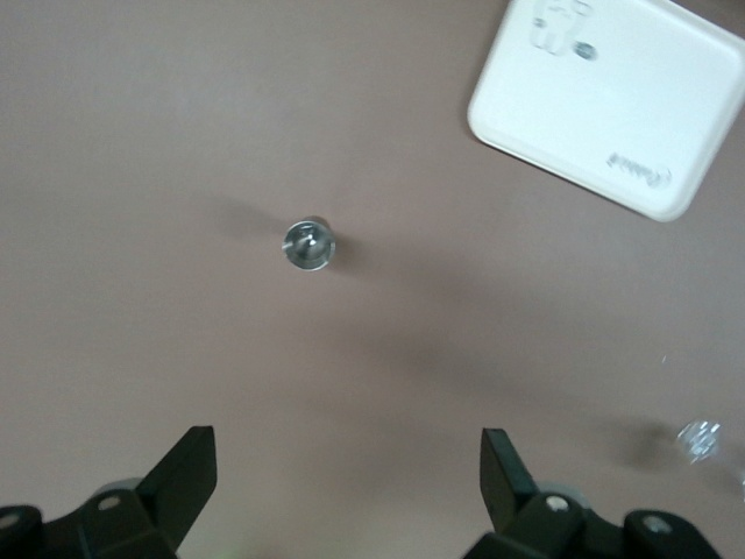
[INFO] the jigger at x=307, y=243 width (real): 4.9 centimetres
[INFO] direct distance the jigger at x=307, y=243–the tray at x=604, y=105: 39.6 centimetres
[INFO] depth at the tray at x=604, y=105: 53.8 centimetres
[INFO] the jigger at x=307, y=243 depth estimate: 44.0 centimetres
